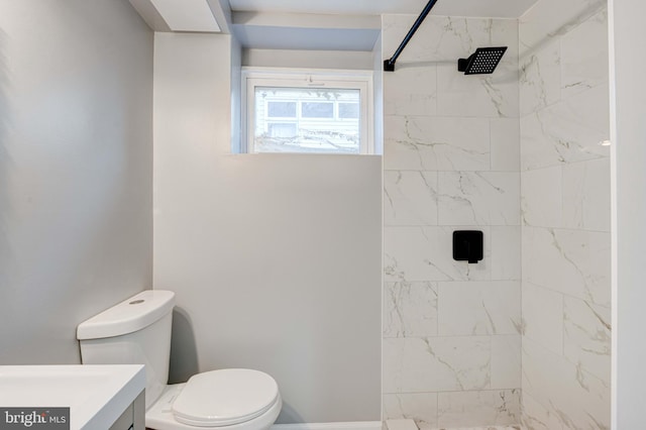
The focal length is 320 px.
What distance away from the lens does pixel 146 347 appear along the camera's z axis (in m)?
1.28

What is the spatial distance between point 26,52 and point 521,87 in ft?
6.81

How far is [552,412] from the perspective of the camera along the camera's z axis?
4.95 feet

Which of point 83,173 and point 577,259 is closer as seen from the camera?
point 83,173

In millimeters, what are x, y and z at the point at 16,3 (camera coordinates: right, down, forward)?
(-814, -562, 857)

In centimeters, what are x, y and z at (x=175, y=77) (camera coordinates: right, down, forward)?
(-76, -71, 166)

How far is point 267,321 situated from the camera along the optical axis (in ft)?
5.50

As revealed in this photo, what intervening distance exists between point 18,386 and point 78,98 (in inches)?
35.3

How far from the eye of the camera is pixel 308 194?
1.69 meters

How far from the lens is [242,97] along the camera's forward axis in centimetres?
195

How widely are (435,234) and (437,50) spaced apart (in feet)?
3.23

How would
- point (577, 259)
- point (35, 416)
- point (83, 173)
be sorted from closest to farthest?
point (35, 416), point (83, 173), point (577, 259)

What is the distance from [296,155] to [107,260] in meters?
0.96

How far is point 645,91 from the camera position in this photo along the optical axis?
59 centimetres

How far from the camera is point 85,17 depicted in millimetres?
1119

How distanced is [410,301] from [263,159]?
3.50 ft

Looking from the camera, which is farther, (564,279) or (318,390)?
(318,390)

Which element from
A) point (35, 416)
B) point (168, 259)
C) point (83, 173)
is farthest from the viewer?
point (168, 259)

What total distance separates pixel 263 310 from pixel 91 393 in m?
1.05

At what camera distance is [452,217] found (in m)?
1.72

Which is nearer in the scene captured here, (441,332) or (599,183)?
(599,183)

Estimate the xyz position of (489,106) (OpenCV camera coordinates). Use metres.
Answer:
(0.89, -0.58, 1.74)

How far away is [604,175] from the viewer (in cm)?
125
